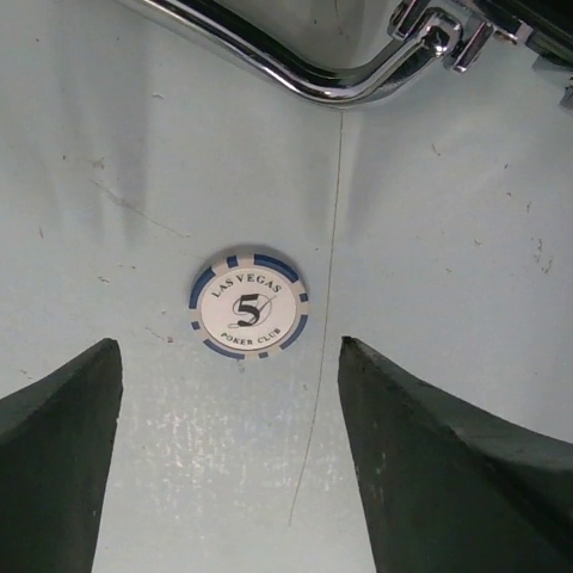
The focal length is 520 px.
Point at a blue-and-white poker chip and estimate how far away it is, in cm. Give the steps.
Location: (250, 293)
Edges: (190, 309), (307, 302)
Size in pixels = √((307 − 190)² + (309 − 302)²) = 117 px
Actual size ≈ 3.9 cm
Depth = focal length × actual size / size in pixels = 520 × 3.9 / 117 = 17.3 cm
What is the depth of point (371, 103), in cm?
13.2
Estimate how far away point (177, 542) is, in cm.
23.6
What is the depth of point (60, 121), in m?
0.14
